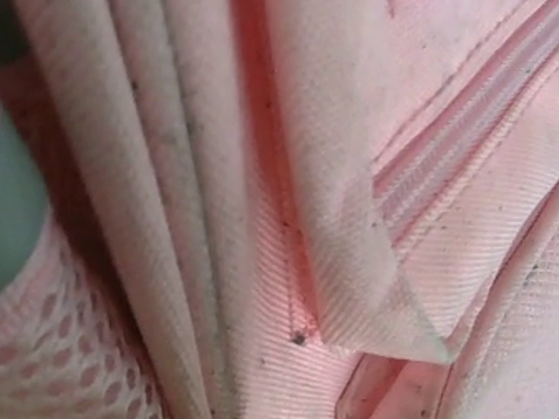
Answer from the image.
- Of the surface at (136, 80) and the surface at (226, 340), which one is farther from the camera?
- The surface at (226, 340)
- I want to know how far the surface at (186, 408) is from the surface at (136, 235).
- 0.9 in
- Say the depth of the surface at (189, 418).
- 3.1 in
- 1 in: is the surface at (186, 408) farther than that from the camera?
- Yep
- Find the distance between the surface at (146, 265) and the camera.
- 2.8 in
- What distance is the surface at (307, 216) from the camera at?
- 4.2 in
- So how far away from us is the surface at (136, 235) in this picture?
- 2.8 in
